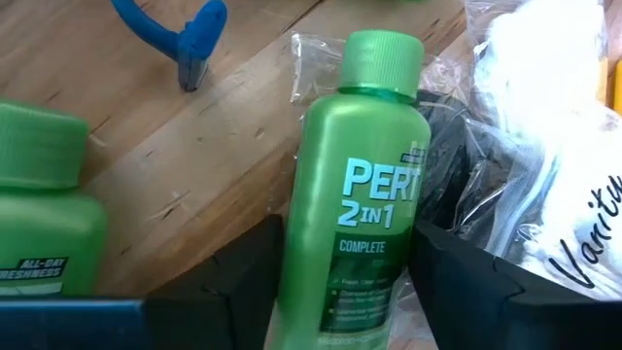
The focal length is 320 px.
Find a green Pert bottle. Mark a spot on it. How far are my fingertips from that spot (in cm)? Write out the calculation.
Where the fingertips would meet: at (342, 232), depth: about 11.0 cm
Green Pert bottle: at (365, 130), depth: about 7.9 cm
Forward = object depth - fingertip depth = 7.9 - 11.0 = -3.1 cm
Right of the fingertips: about 0.3 cm
Down from the fingertips: about -3.1 cm
Total distance = sqrt(forward^2 + right^2 + down^2) = sqrt((-3.1)^2 + 0.3^2 + (-3.1)^2) = 4.4 cm
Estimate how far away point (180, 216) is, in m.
0.094
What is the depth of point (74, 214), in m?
0.068
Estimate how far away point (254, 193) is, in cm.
10.3
